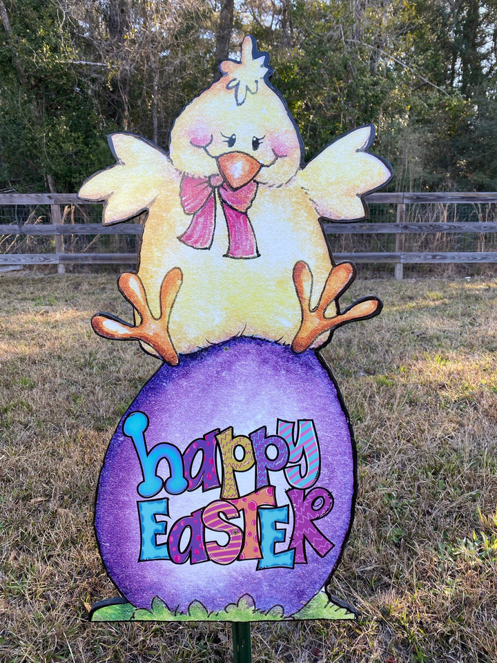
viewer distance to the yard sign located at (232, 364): 102 centimeters
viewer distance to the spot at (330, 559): 103 centimeters
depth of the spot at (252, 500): 102 centimeters
